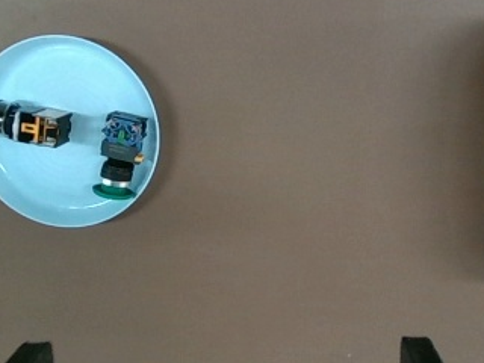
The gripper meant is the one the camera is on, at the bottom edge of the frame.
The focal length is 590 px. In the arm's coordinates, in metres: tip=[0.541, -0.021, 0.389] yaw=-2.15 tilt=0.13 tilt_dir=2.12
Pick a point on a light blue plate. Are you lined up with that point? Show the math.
Light blue plate: at (67, 73)
Where the gripper would land: (280, 108)
Error right in the picture ≈ -0.200 m
Error up in the picture ≈ 0.037 m
Picture right, in the arm's axes = (cos(yaw), sin(yaw)) = (cos(-2.15), sin(-2.15)) = (-0.547, -0.837)
Picture up, in the arm's axes = (-sin(yaw), cos(yaw)) = (0.837, -0.547)
Move = error right × picture right + error up × picture up = -0.200 × (-0.547, -0.837) + 0.037 × (0.837, -0.547) = (0.140, 0.147) m
Target = tip + move = (0.541, -0.021) + (0.140, 0.147) = (0.681, 0.126) m
Length of the move = √(0.140² + 0.147²) = 0.203 m
Lined up (within 0.02 m)? 0.203 ≥ 0.02, so no
